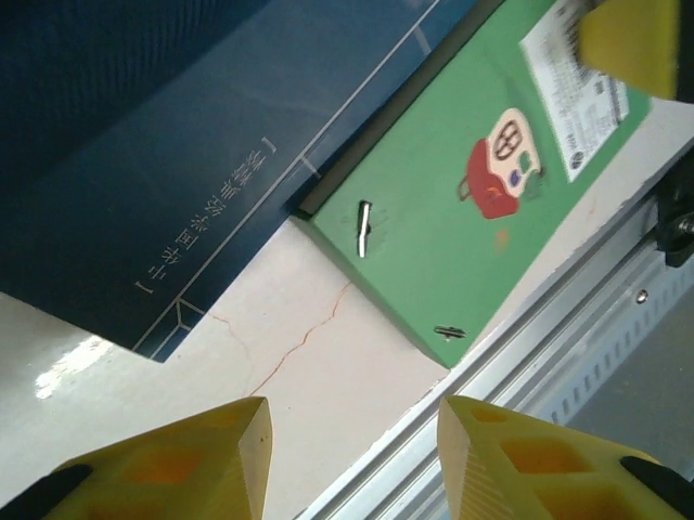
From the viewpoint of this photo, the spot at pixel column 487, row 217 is 0.148 metres away.
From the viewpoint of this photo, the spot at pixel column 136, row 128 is 0.089 metres away.
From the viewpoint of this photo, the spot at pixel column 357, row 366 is 0.159 metres away.
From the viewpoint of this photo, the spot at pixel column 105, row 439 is 0.116 metres away.
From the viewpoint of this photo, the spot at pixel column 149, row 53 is 0.086 metres away.
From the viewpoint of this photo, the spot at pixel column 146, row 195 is 0.095 metres away.
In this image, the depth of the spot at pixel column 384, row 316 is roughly 0.158 metres.
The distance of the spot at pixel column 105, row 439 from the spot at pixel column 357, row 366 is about 0.083 metres.
